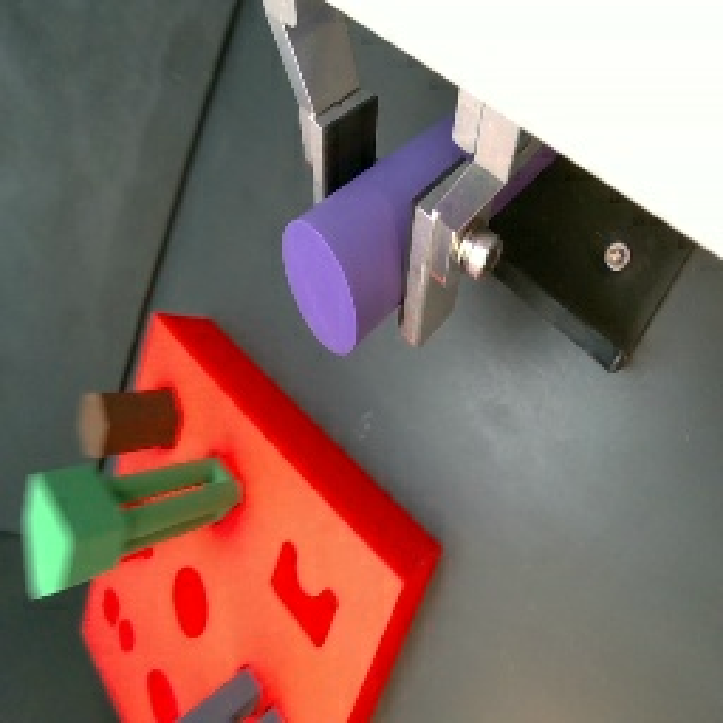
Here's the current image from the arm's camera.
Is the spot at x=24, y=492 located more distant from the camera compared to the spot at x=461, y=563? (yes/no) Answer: Yes
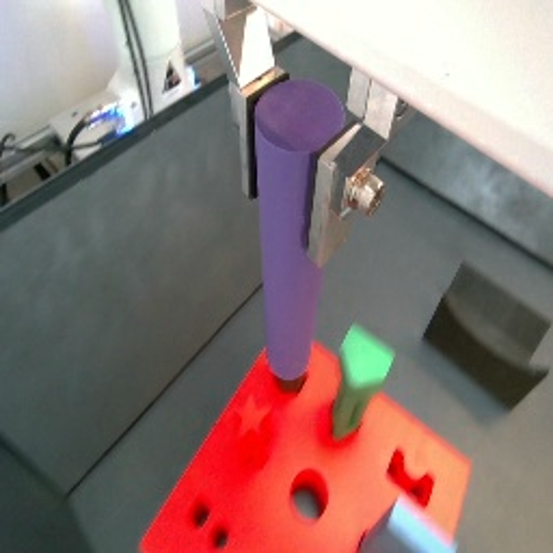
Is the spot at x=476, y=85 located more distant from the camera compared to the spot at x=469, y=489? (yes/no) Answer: No
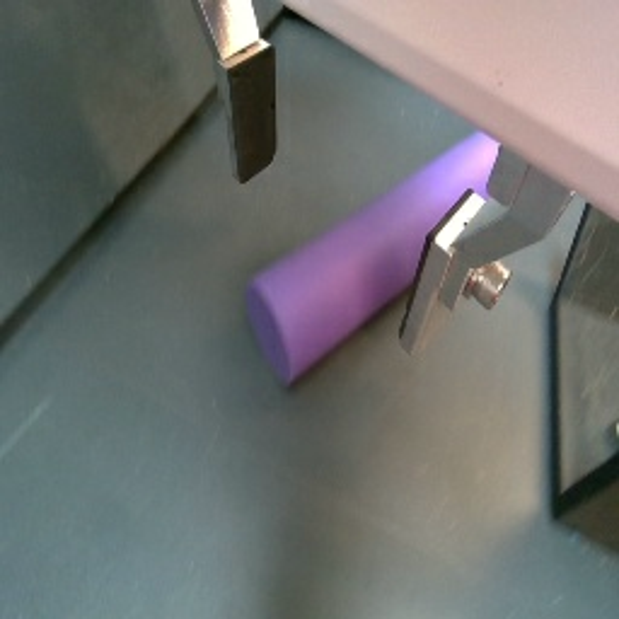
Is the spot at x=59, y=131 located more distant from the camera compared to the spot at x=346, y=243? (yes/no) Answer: Yes
